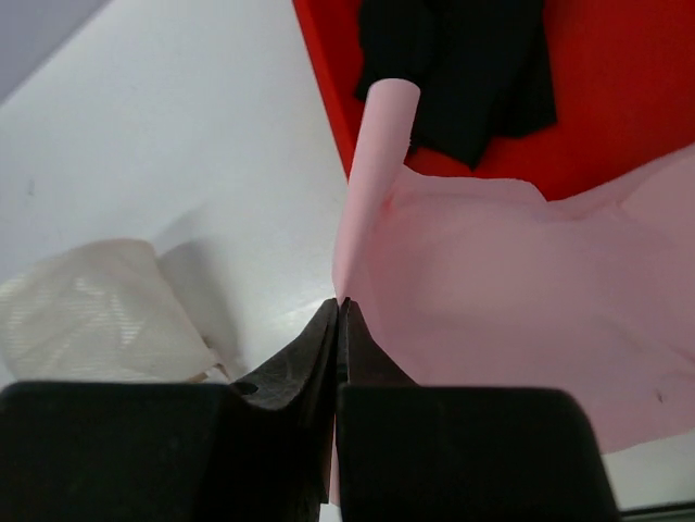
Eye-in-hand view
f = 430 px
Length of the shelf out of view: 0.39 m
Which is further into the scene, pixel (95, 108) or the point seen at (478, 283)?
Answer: Pixel (95, 108).
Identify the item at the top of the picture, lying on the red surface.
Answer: A black piece of fabric
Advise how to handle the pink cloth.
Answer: Pinch it by an edge and lift gently
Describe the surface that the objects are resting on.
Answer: A smooth white surface
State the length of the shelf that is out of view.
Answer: 0.39 m
